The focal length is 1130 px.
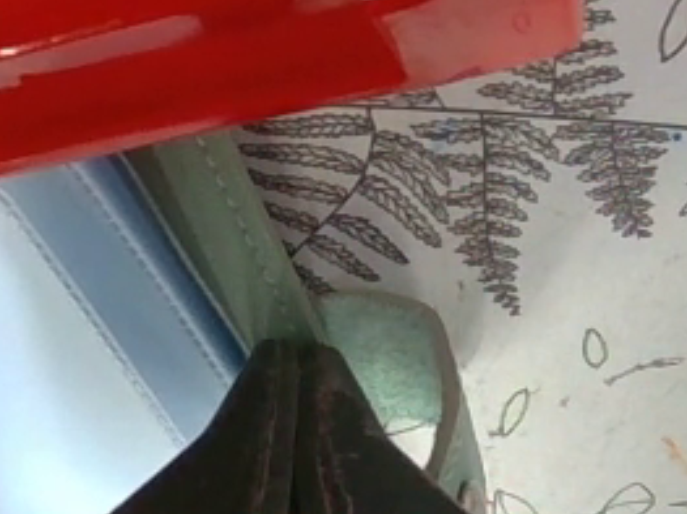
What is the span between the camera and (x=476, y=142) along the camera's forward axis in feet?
0.444

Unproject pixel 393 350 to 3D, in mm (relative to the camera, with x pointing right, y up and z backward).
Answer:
(6, -12, -151)

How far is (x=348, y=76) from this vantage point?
93 mm

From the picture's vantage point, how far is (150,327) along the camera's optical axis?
0.141m

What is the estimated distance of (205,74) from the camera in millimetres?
94

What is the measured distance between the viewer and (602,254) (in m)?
0.143

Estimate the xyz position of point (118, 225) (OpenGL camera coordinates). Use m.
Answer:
(-0.027, 0.004, -0.133)

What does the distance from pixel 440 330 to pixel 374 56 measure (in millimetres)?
66

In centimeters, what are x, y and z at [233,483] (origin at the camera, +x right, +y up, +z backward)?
(-0.9, -1.9, -9.6)

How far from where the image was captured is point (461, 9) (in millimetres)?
81

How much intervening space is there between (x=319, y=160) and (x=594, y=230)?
35 millimetres

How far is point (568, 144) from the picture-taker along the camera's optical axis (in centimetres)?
13.5

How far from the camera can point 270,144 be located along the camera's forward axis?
13.8cm

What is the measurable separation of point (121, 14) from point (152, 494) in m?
0.039

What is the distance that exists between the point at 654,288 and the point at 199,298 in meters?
0.057

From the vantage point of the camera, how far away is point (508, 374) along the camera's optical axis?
0.506ft
